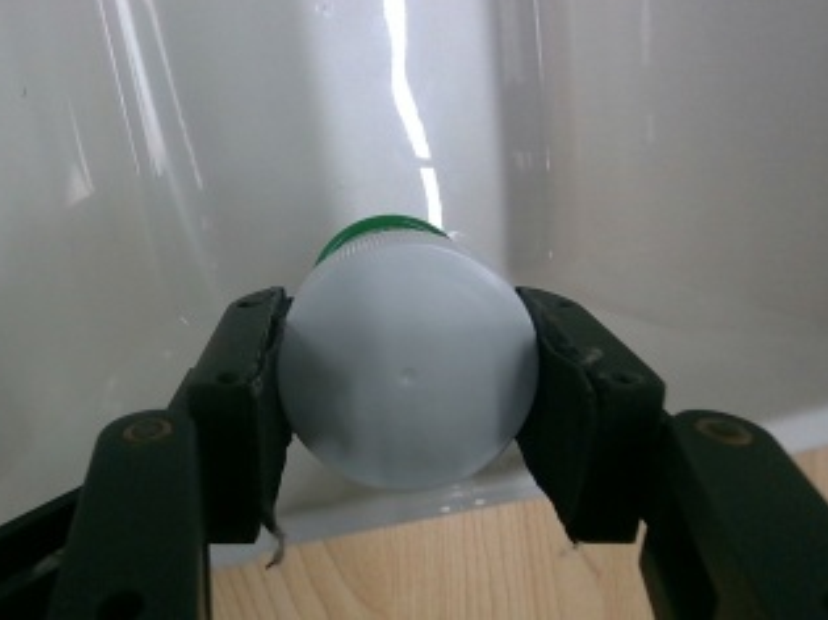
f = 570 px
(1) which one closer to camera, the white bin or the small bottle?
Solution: small bottle
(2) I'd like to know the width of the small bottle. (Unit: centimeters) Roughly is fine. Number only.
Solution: 4
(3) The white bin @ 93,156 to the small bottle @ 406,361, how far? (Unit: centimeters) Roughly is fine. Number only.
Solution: 15
